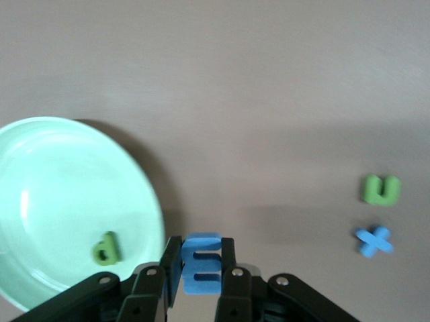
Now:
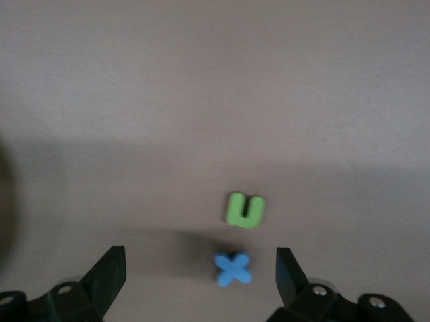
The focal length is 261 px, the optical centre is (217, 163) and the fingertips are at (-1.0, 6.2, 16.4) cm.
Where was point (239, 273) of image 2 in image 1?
[382, 245]
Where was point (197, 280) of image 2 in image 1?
[343, 253]
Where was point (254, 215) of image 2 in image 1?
[391, 194]
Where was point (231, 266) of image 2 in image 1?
[375, 240]
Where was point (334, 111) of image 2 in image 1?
out of view
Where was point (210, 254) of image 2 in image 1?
[352, 230]
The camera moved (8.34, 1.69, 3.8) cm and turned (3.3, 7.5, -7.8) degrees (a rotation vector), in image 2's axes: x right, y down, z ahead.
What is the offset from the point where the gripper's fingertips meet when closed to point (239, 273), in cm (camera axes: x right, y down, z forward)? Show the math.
Same point in image 1: (382, 245)
Lens distortion: small
With the camera's turn undone = (382, 245) rotated by (-3.3, -7.5, 7.8) degrees = (328, 274)
Disparity in x = 328 - 239 = 89 px
Pixels from centre = 328 - 217 = 111 px
Depth = (focal length * move right - pixels from centre * move ahead) / disparity = (261 * 8.34 - 111 * 3.8) / 89 = (2176.74 - 421.8) / 89 = 1754.94 / 89 = 19.7 cm
Right of the camera = (x - centre x) * depth / focal length = (239 - 217) * 19.7 / 261 = 1.7 cm
Down from the camera = (y - centre y) * depth / focal length = (273 - 163) * 19.7 / 261 = 8.3 cm
From the fingertips = (right, down, depth) - fingertips = (1.7, 8.3, 19.7) - (-1.0, 6.2, 16.4) = (2.7, 2.1, 3.3) cm
Between the fingers? no
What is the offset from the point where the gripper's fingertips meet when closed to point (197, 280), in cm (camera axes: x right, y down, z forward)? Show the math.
Same point in image 1: (343, 253)
Lens distortion: small
With the camera's turn undone = (343, 253) rotated by (-3.3, -7.5, 7.8) degrees = (292, 279)
Disparity in x = 292 - 197 = 95 px
Pixels from centre = 292 - 217 = 75 px
Depth = (focal length * move right - pixels from centre * move ahead) / disparity = (261 * 8.34 - 75 * 3.8) / 95 = (2176.74 - 285) / 95 = 1891.74 / 95 = 19.9 cm
Right of the camera = (x - centre x) * depth / focal length = (197 - 217) * 19.9 / 261 = -1.5 cm
Down from the camera = (y - centre y) * depth / focal length = (280 - 163) * 19.9 / 261 = 8.9 cm
From the fingertips = (right, down, depth) - fingertips = (-1.5, 8.9, 19.9) - (-1.0, 6.2, 16.4) = (-0.5, 2.7, 3.5) cm
Between the fingers? no
